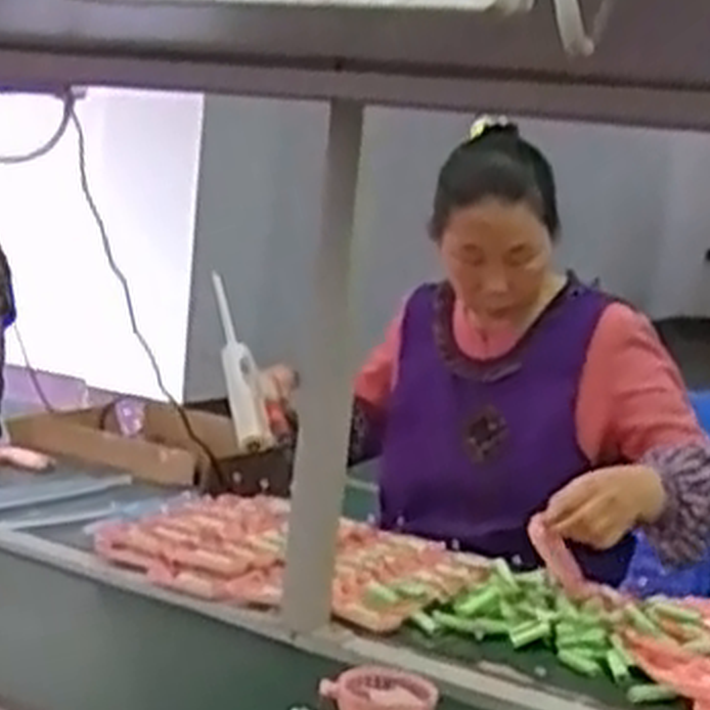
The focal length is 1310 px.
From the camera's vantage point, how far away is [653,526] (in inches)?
55.37

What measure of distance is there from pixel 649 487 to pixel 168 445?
30.20 inches

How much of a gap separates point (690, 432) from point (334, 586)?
0.450 metres

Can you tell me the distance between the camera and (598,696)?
3.916ft

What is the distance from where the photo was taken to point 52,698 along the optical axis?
1.435 m

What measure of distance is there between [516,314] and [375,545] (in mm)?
313

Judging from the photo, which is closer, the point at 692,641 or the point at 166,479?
the point at 692,641

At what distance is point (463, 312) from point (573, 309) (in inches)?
5.33

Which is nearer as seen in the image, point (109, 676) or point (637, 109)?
point (637, 109)

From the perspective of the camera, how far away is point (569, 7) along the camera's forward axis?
375 mm

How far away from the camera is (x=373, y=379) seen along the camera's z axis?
1722 millimetres

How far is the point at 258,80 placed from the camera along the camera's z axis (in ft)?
3.634

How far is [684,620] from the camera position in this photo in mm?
1268

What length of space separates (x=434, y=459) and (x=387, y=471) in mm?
116

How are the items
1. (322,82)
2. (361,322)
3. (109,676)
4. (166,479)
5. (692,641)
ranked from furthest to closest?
(166,479) → (361,322) → (109,676) → (692,641) → (322,82)

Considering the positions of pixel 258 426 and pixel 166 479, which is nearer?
pixel 258 426

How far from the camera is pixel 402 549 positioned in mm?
1503

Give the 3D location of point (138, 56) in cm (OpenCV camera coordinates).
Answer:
(-19.3, -26.6, 116.8)

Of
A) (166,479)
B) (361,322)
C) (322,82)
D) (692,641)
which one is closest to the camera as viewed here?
(322,82)

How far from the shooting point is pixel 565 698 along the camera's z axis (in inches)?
46.40

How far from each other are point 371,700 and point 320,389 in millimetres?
565

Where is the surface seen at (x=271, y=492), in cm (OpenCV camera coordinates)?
(-10.7, 17.4, 165.1)

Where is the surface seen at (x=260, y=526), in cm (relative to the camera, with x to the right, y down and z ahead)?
(-10.9, 20.0, 151.1)
